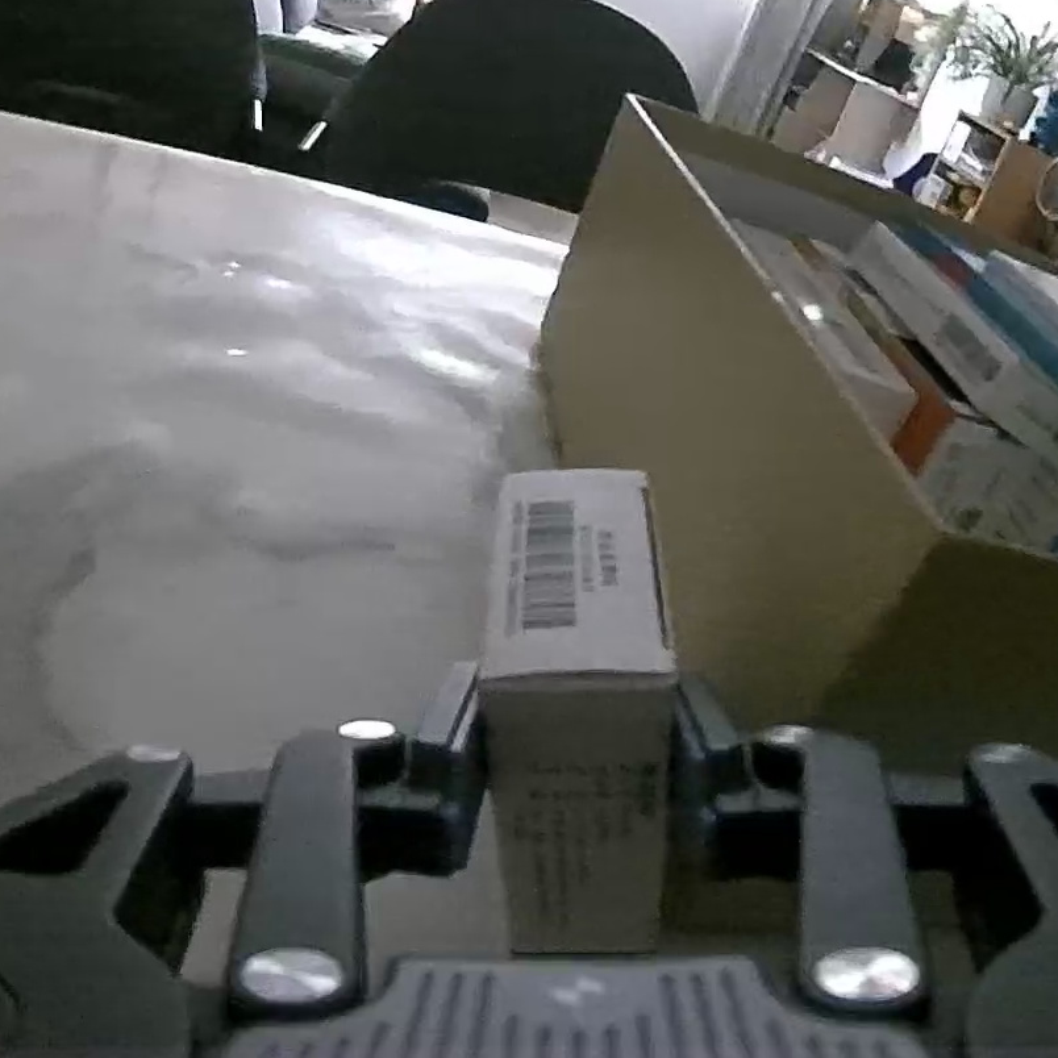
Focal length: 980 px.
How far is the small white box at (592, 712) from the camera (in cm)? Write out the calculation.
Physical size ~ 2.4 cm
Edge pixels: (482, 712), (673, 712)
Apparent size = 673 - 482 = 191 px
Distance = focal length * physical size / apparent size = 980 * 2.4 / 191 = 12.3 cm
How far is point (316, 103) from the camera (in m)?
1.142
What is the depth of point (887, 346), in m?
0.320
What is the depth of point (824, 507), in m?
0.173
